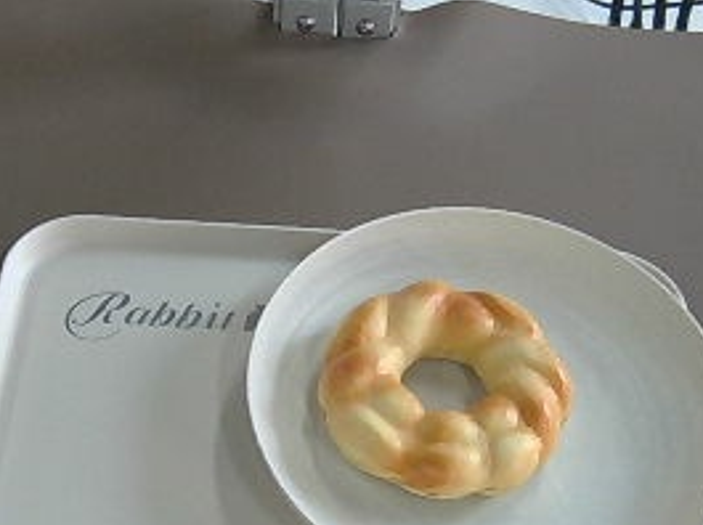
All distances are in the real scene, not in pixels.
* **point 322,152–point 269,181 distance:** 3 centimetres.
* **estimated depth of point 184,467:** 49 centimetres.
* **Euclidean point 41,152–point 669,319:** 31 centimetres.
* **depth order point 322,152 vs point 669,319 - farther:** Point 322,152.
